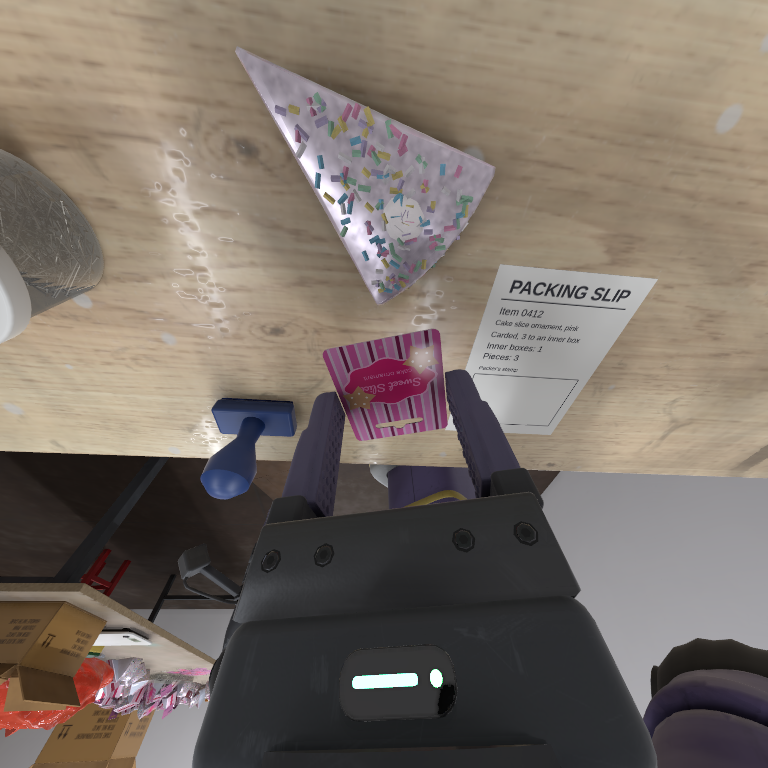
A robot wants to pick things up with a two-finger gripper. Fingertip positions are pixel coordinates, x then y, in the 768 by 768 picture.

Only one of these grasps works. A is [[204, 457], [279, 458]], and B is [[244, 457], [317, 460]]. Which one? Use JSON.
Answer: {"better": "A", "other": "finger_hits_object"}

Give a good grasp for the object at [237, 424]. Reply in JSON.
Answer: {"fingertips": [[205, 453], [274, 451]]}

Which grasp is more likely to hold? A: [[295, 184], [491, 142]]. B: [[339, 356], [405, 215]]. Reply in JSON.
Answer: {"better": "A", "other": "finger_hits_object"}

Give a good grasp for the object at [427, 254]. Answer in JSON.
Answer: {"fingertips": [[315, 230], [490, 116]]}

